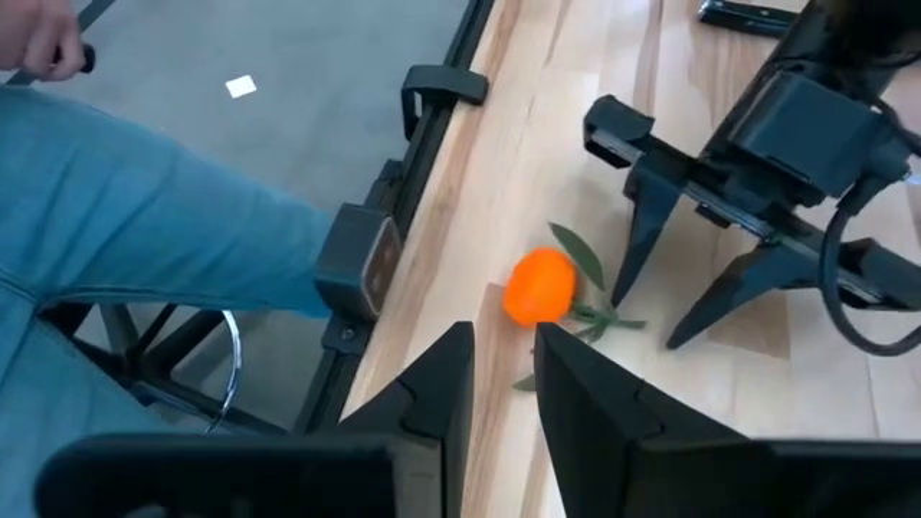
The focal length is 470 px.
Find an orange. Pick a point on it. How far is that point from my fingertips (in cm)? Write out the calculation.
Where the fingertips would meet: at (505, 341), depth: about 10.9 cm
Orange: at (538, 294), depth: about 23.8 cm
Forward = object depth - fingertip depth = 23.8 - 10.9 = 12.9 cm
Right of the fingertips: about 2.9 cm
Down from the fingertips: about -0.2 cm
Straight-line distance = sqrt(forward^2 + right^2 + down^2) = sqrt(12.9^2 + 2.9^2 + (-0.2)^2) = 13.2 cm
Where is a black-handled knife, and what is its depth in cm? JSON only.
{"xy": [759, 20], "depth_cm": 38.3}
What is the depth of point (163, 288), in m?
0.51
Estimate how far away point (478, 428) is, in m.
0.23
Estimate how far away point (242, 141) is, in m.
1.33
